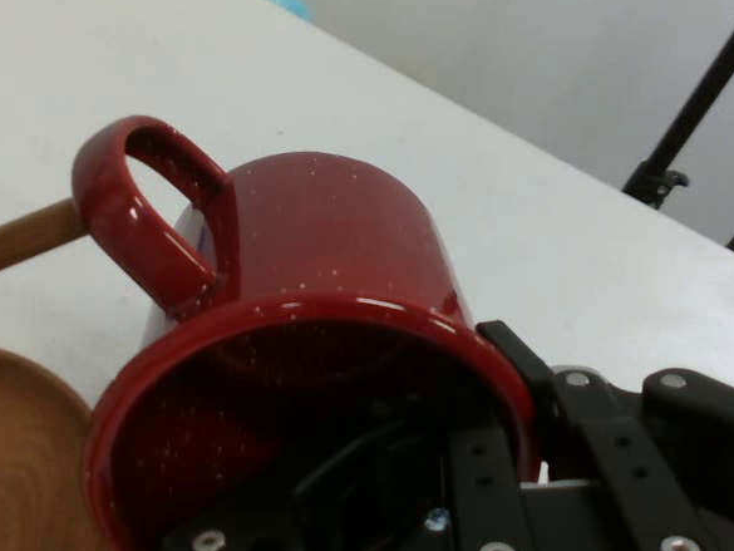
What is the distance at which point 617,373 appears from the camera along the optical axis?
404 mm

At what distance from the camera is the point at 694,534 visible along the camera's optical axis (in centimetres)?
10.0

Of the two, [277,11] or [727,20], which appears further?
[727,20]

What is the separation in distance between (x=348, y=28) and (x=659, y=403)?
87.4cm

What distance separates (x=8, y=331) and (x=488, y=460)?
271 mm

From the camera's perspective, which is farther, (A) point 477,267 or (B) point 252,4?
(B) point 252,4

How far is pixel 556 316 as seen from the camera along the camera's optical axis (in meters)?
0.420

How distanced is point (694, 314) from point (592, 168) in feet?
1.712

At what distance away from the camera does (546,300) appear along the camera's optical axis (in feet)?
1.399

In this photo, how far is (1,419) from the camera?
0.938 feet

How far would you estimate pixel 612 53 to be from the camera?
839mm

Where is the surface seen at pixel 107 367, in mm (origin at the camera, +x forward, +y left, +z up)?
(329, 112, -40)

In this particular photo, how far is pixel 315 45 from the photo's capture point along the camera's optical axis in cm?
53.1

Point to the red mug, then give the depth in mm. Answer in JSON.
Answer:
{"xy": [330, 278], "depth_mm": 140}

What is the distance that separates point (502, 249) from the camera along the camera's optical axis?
0.445 m

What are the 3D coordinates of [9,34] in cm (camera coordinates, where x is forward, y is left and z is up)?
(45.7, 21.5, 14.5)

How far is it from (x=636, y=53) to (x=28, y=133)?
65.4 centimetres

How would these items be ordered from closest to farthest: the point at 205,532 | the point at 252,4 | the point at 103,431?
the point at 205,532 → the point at 103,431 → the point at 252,4
